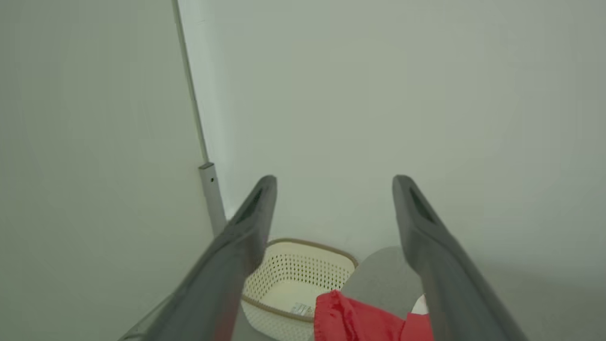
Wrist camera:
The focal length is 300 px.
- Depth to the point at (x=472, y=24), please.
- 42.3cm
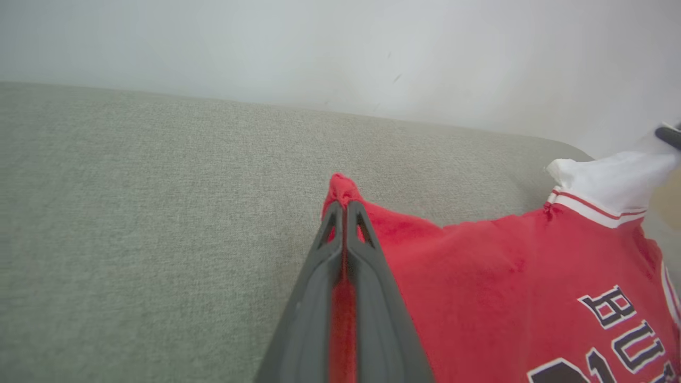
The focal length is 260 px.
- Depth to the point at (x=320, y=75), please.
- 41.8cm
